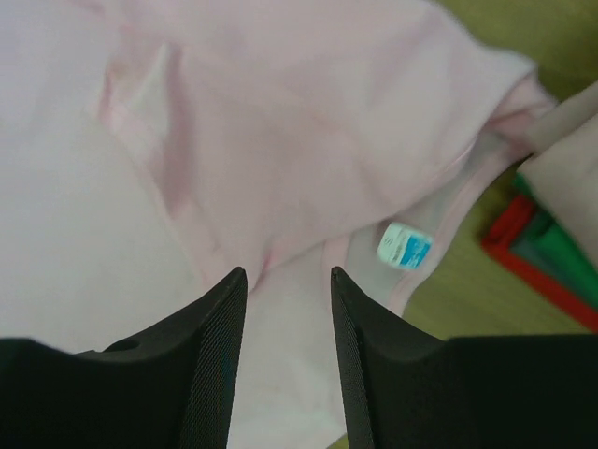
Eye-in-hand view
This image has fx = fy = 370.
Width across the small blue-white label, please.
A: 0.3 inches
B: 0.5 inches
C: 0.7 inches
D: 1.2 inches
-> D
